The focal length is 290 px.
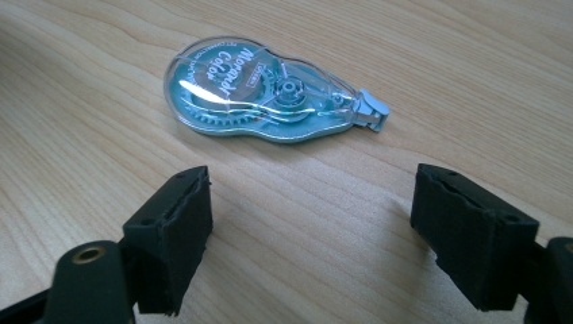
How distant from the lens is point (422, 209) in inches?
3.31

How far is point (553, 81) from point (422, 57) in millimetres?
61

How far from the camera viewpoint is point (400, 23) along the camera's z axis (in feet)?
0.532

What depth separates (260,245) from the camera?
10.1 cm

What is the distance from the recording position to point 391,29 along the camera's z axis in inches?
6.29

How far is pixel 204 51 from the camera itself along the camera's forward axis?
0.130 m

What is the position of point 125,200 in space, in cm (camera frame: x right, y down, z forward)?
(-6.1, 1.5, 11.0)

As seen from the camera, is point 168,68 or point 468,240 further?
point 168,68

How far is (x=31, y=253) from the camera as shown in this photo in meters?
0.100

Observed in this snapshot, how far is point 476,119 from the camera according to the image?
12.8 cm

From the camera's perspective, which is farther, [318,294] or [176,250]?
[318,294]

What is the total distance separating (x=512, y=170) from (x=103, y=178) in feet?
0.530

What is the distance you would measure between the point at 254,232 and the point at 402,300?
0.172 ft

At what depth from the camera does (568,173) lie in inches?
4.52

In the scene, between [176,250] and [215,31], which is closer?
[176,250]

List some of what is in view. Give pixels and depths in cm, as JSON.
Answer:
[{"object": "roller", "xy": [262, 91], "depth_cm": 12.0}]

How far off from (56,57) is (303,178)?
0.143 meters

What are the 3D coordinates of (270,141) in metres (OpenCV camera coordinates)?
(-0.006, -0.009, 0.123)
